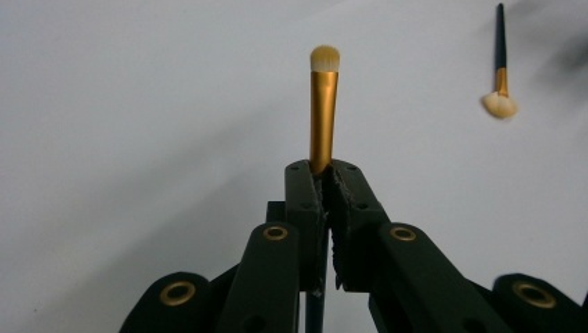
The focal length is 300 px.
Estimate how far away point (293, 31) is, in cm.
24.8
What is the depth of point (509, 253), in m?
0.20
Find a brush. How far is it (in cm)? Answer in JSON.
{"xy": [325, 53], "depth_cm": 9.0}
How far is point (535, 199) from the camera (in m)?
0.23
